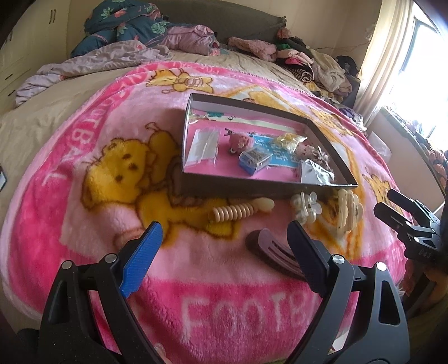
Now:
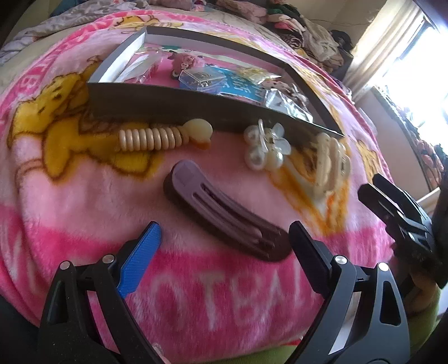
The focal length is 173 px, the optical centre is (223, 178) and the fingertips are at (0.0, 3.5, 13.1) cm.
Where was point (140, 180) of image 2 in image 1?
[229, 241]
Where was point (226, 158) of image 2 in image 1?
[281, 219]
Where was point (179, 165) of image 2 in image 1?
[260, 233]
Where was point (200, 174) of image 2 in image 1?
[271, 235]
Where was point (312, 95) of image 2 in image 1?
[332, 151]
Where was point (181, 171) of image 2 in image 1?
[262, 236]
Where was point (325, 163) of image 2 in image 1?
[344, 211]
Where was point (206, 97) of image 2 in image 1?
[267, 182]
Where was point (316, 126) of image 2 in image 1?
[337, 186]
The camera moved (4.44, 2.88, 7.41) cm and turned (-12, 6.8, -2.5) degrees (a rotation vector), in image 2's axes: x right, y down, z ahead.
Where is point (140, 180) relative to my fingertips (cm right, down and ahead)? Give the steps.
In image 1: (229, 241)
Lens distortion: too large to triangulate
Depth ≈ 11.8 cm
Right of the camera ≈ -6.2 cm
Down from the camera ≈ 0.2 cm
Offset = (right, down, depth) - fingertips = (-6.2, 0.2, 11.8) - (0.0, 3.5, 13.1) = (-6.2, -3.3, -1.3) cm
If I closed now, would that point be between the fingertips? no
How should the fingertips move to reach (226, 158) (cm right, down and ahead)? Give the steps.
In image 1: (281, 219)
Lens distortion: too large to triangulate
Depth ≈ 15.4 cm
Right of the camera = (x - centre x) · depth / focal length = (226 - 223) · 15.4 / 173 = 0.3 cm
Down from the camera = (y - centre y) · depth / focal length = (158 - 178) · 15.4 / 173 = -1.8 cm
Offset = (right, down, depth) - fingertips = (0.3, -1.8, 15.4) - (0.0, 3.5, 13.1) = (0.3, -5.3, 2.3) cm
If I closed now, would that point be between the fingertips? no
